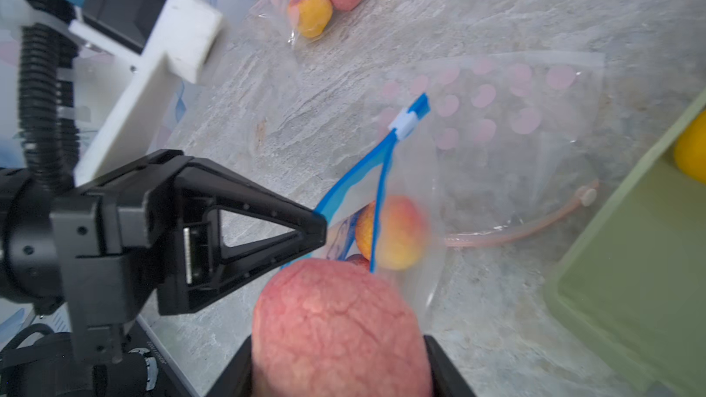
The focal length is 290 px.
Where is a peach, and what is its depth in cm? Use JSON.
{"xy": [336, 332], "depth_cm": 7.3}
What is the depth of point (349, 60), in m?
0.441
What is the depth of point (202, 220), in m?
0.139
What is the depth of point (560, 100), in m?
0.310
